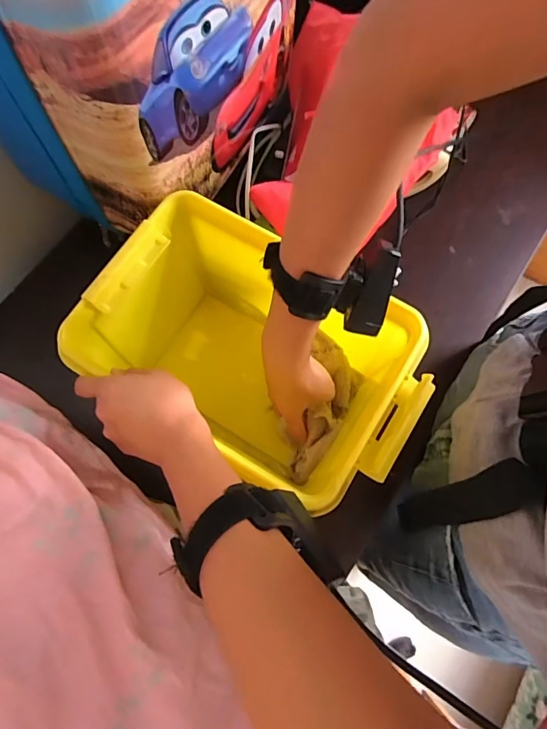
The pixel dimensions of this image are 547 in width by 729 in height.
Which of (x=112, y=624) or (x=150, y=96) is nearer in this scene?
(x=112, y=624)

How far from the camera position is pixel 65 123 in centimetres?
35.4

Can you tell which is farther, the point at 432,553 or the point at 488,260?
the point at 488,260

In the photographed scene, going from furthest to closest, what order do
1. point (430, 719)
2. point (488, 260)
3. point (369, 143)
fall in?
point (488, 260) → point (369, 143) → point (430, 719)

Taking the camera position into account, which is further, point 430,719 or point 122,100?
point 122,100

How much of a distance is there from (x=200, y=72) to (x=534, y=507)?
0.42 metres

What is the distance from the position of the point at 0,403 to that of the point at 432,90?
1.212 ft

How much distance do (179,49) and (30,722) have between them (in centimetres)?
43.5

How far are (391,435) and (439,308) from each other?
0.28 m

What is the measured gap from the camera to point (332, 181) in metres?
0.26

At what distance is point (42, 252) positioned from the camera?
61.4 centimetres

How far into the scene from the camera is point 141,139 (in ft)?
1.16

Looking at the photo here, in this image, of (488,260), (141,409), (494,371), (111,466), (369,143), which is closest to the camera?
(369,143)

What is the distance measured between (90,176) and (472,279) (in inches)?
18.26

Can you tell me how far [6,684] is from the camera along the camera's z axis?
224mm

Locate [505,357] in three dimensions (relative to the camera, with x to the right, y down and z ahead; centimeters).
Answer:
(18.7, -0.6, 35.5)

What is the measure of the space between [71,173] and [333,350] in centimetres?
31.1

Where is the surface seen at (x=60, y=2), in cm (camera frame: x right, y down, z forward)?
(-12.7, -21.5, 26.2)

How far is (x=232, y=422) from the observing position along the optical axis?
520mm

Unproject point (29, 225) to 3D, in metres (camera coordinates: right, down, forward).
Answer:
(-0.335, -0.191, 0.604)

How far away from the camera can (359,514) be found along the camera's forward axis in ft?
1.74

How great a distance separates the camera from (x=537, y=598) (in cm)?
29.5

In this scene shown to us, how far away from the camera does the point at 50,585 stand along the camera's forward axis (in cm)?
26.8
